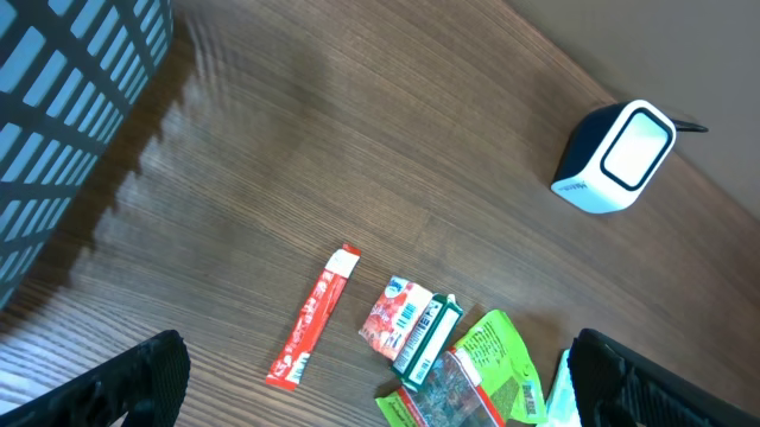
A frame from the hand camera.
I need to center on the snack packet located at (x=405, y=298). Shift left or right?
right
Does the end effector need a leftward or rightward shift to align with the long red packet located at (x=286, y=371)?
left
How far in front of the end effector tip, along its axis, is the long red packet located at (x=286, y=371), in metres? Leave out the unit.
0.197
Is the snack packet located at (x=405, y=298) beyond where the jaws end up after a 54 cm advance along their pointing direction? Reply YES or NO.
NO
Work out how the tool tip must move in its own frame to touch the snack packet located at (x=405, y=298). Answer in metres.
0.024 to the right / 0.164 down / 0.228 forward
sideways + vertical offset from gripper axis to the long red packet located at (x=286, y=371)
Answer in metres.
0.091 to the left / 0.230 down
